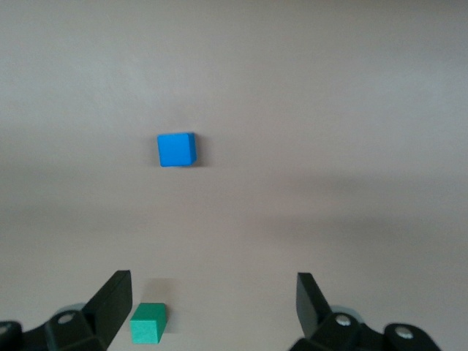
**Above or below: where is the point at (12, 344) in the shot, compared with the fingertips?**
below

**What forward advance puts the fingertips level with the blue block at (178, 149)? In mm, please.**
294

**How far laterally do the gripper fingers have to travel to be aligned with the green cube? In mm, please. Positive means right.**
-143

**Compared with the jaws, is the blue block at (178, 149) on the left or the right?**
left

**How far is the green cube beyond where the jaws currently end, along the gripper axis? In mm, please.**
319

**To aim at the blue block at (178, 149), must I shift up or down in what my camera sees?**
up

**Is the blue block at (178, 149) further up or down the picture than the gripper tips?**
up

